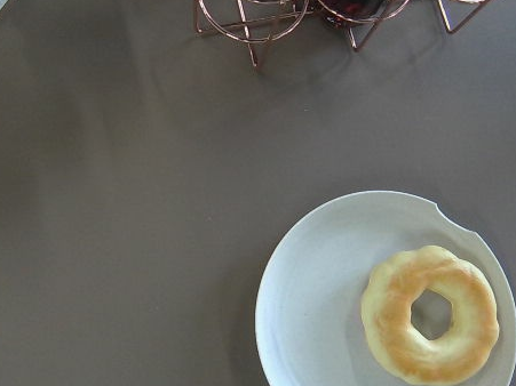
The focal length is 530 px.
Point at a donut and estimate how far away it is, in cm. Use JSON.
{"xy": [444, 361], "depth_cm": 39.1}
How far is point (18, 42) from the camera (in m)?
0.44
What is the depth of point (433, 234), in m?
0.43
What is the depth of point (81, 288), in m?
0.41
